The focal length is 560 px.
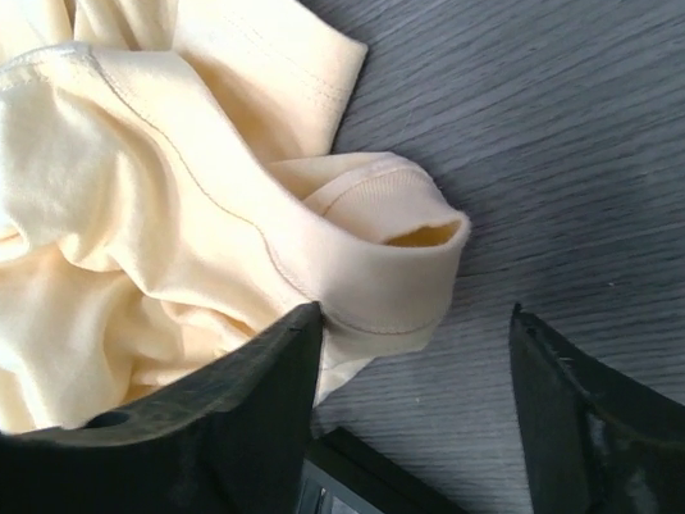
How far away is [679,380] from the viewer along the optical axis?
0.127m

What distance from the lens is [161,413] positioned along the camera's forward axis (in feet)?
0.267

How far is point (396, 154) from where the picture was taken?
17.0cm

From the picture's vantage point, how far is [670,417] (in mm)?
70

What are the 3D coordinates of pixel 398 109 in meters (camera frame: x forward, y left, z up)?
(0.168, -0.017, 0.045)

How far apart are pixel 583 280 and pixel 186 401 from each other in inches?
4.02

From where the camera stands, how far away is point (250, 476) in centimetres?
9.1

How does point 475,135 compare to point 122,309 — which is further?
point 122,309

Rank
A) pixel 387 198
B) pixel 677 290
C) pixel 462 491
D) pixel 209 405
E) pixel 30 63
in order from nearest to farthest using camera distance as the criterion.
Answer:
pixel 209 405, pixel 677 290, pixel 387 198, pixel 462 491, pixel 30 63

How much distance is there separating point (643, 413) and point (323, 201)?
0.357 feet

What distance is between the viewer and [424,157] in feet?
0.541

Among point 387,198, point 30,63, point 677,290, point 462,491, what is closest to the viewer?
point 677,290

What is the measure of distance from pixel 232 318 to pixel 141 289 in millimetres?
31

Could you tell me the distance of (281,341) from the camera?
11.7cm

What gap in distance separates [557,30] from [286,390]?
0.109 meters

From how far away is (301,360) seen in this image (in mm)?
128

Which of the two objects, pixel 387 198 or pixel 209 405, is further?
pixel 387 198

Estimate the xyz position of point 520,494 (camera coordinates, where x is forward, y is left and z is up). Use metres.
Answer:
(0.160, -0.054, -0.072)

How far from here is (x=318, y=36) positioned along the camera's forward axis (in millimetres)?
171

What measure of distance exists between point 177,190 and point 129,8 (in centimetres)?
7.7

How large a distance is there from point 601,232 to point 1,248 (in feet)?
0.659

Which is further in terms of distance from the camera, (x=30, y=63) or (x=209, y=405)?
(x=30, y=63)

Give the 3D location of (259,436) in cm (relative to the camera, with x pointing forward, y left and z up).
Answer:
(9.6, 1.4, -3.0)
